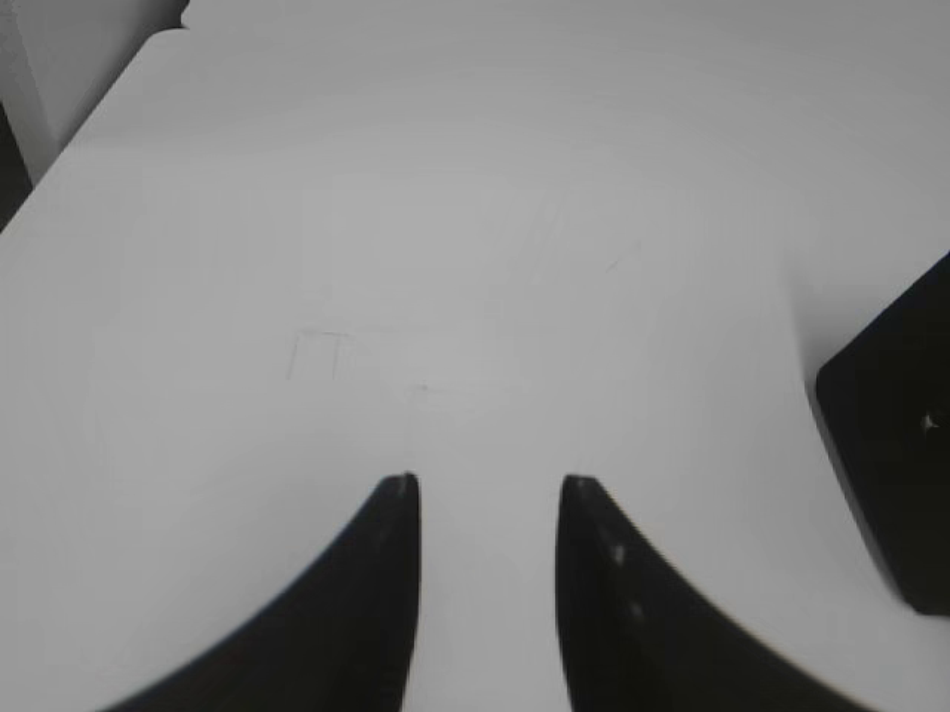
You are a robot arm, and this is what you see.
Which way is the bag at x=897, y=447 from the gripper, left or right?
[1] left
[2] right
2
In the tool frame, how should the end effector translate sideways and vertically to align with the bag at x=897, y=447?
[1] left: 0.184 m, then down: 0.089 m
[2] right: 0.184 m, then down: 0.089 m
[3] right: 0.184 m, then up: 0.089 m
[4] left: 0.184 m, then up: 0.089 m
2
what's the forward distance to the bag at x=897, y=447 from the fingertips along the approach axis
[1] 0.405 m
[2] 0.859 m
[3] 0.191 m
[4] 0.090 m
3
